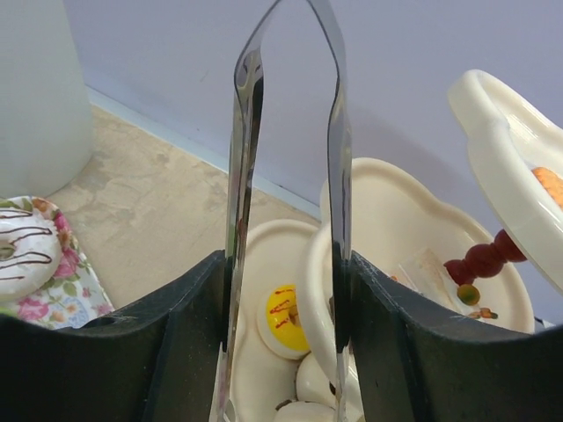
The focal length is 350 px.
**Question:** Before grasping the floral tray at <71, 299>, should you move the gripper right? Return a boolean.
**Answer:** False

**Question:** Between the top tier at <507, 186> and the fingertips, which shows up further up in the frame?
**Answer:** The top tier at <507, 186>.

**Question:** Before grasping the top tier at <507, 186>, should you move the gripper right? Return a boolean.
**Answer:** True

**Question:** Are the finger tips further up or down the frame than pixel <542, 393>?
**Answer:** Up.

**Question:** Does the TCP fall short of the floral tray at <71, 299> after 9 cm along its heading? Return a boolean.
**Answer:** False

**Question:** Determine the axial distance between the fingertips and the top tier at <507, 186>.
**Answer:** About 1.1 cm.

